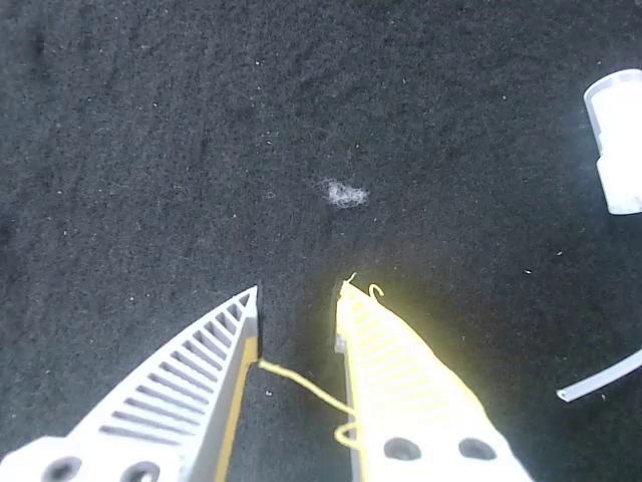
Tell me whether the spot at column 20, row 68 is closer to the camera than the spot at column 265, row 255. No
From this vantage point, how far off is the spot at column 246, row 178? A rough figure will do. 16 centimeters.
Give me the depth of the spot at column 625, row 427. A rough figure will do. Its depth is about 13 centimeters.
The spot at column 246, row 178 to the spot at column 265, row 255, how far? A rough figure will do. 3 centimeters or so.
